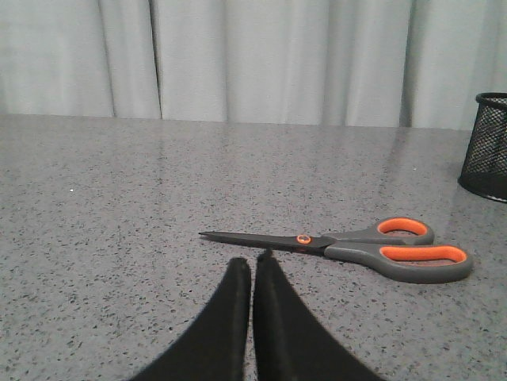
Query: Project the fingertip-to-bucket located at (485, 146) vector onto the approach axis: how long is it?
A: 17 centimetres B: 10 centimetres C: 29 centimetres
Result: C: 29 centimetres
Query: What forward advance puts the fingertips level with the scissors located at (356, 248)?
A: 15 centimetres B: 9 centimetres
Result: A: 15 centimetres
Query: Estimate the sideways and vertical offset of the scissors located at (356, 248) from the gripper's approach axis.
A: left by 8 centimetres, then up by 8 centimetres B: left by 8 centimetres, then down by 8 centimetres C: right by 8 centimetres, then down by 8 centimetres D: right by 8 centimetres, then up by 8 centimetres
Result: C: right by 8 centimetres, then down by 8 centimetres
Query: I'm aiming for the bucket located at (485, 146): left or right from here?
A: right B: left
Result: A: right
